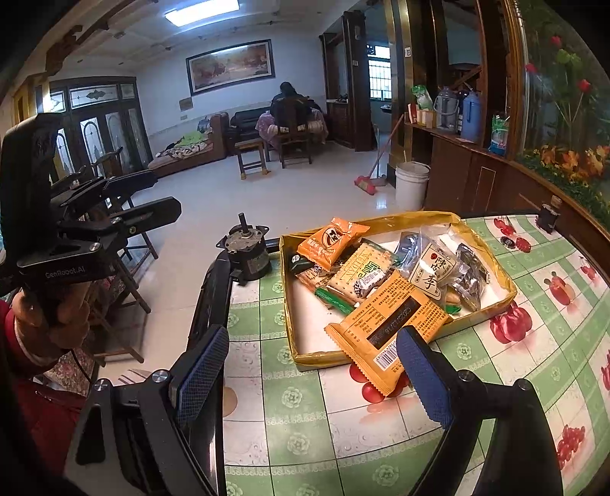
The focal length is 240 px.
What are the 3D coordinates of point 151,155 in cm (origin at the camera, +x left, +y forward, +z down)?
(356.3, 396.2, -241.1)

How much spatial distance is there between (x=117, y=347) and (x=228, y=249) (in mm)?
1416

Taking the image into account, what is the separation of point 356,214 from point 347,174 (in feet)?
3.19

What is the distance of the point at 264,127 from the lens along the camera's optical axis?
282.2 cm

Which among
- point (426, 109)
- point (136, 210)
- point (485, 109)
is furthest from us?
point (426, 109)

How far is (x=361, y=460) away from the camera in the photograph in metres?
0.15

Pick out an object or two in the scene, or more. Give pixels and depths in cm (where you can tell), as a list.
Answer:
- shallow yellow cardboard tray (290,305)
- large orange packet (389,328): 18.9 cm
- small orange packet (330,242): 29.7 cm
- small metal motor (246,254): 29.9 cm
- table (297,431): 17.4 cm

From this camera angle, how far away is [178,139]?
155.41 inches

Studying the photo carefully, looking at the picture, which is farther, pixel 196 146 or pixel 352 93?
pixel 196 146

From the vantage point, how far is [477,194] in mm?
1192

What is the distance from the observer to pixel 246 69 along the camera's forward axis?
3415 mm

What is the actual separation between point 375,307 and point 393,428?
11.8 cm

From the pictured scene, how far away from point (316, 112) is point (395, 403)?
11.815ft

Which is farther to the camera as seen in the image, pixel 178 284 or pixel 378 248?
pixel 178 284

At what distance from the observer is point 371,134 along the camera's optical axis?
335.2 cm

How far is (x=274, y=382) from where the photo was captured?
0.21m

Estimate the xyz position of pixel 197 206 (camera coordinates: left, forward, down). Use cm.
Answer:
(130.7, 243.2, -65.2)

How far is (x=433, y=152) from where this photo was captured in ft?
4.67
